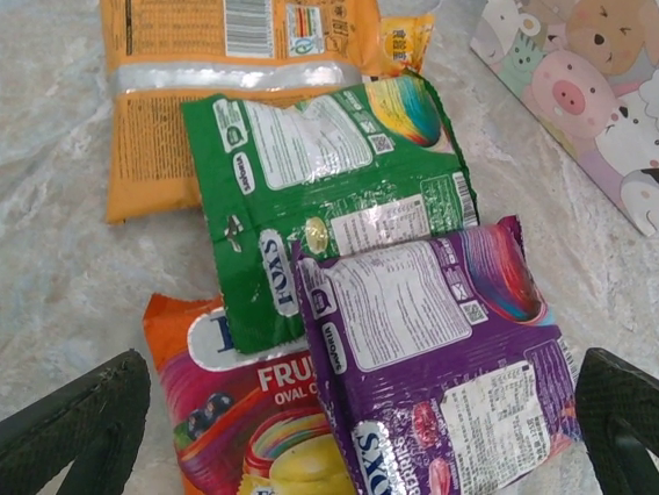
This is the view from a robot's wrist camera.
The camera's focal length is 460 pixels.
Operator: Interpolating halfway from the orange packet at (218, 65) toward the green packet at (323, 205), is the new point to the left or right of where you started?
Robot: Right.
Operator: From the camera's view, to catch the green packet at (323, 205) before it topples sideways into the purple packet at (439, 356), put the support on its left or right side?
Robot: Right.
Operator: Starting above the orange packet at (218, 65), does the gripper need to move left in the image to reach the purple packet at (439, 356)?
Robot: No.
